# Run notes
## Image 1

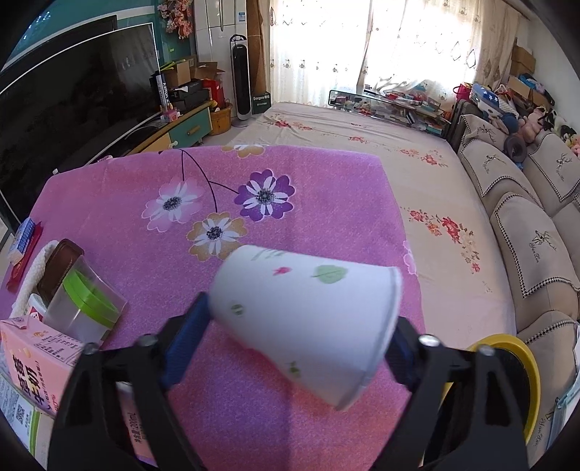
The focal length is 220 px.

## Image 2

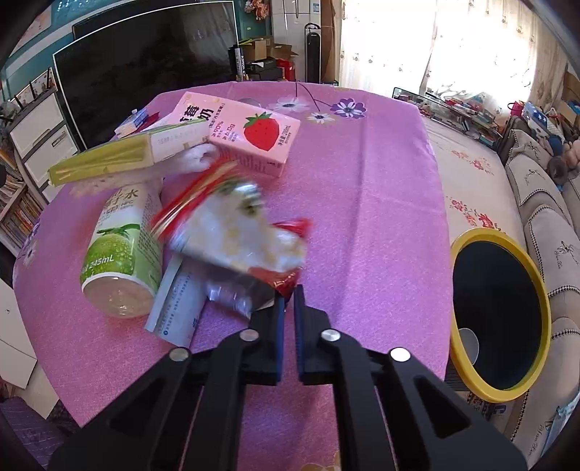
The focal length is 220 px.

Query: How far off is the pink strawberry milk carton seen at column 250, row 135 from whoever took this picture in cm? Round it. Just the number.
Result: 17
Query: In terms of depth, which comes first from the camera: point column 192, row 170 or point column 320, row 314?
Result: point column 320, row 314
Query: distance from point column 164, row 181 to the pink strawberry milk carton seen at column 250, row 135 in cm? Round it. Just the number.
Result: 12
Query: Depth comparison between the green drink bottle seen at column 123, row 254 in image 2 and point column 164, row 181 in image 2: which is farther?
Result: point column 164, row 181 in image 2
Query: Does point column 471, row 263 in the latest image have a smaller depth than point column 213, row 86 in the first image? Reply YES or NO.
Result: YES
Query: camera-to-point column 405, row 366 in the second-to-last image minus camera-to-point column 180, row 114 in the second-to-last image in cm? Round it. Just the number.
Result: -132
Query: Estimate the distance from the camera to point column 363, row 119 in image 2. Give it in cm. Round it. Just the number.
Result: 29
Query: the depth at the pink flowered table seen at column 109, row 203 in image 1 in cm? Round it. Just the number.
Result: 21
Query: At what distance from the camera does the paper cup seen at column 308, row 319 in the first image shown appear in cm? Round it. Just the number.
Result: 8
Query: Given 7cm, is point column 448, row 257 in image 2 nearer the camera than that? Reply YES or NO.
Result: NO
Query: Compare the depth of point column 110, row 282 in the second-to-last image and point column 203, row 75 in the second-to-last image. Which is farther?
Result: point column 203, row 75 in the second-to-last image
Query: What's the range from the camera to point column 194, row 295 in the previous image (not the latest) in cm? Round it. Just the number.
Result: 15
